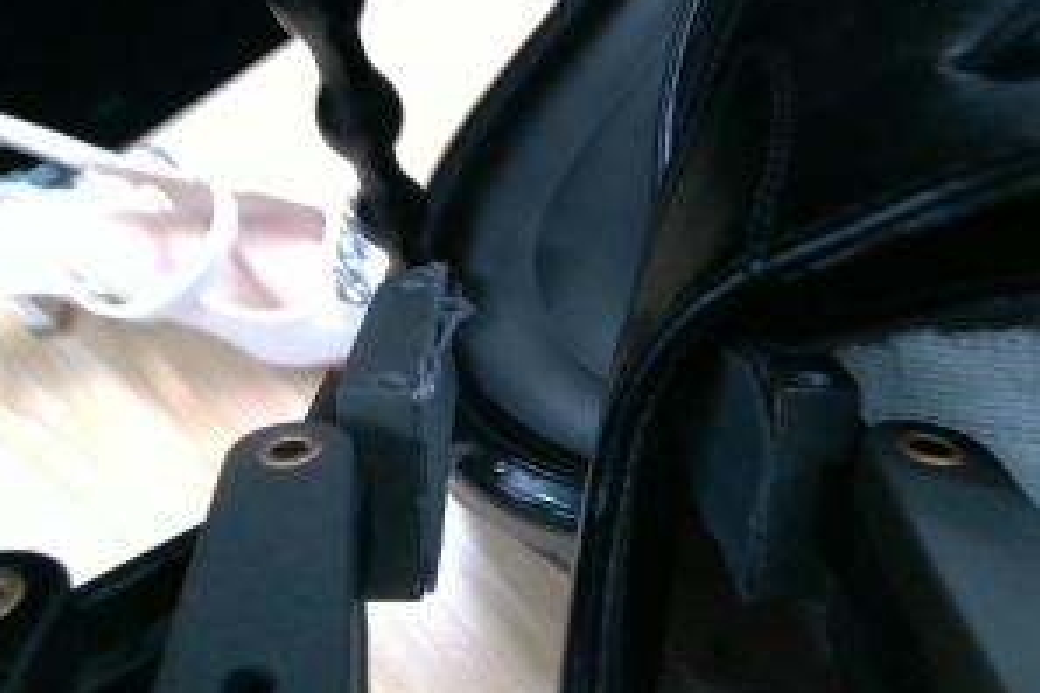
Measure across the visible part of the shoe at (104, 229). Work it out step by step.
Real size: about 6.1 cm
Edges: (88, 310), (119, 155)
Size in the image = sqrt((119 - 88)^2 + (310 - 155)^2) = 158 px
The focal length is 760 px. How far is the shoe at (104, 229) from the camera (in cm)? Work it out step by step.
Depth = focal length * real size / size in the image = 760 * 6.1 / 158 = 29.3 cm
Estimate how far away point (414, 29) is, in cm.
43.3
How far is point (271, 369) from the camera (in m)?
0.314
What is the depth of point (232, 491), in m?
0.066
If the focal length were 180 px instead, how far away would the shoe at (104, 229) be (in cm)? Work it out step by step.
Depth = focal length * real size / size in the image = 180 * 6.1 / 158 = 6.9 cm
